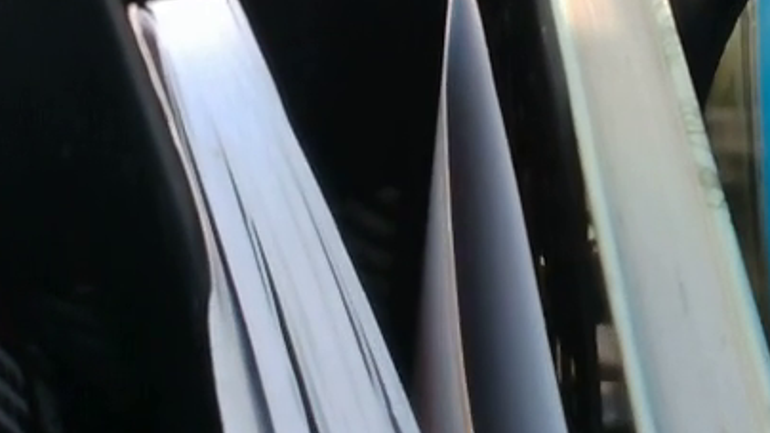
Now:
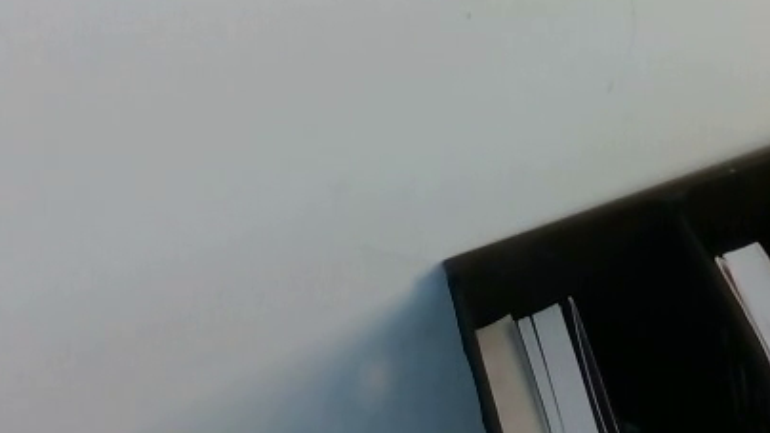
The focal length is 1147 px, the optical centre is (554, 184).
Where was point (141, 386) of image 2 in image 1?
out of view
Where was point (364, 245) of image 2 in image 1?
out of view
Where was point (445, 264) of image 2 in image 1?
out of view
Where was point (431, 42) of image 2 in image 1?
out of view
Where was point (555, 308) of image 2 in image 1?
out of view
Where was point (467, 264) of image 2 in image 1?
out of view
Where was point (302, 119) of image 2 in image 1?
out of view
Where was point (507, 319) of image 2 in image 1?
out of view
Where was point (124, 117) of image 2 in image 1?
out of view
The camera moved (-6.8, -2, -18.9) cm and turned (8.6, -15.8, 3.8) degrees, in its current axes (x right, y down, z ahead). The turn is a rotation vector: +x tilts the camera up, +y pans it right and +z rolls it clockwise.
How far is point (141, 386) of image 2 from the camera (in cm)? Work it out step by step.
In image 1: out of view, so can't triangulate
Depth by eye ~ 36.3 cm
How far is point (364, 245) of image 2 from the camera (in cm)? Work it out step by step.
In image 1: out of view, so can't triangulate
Depth by eye ~ 36.2 cm
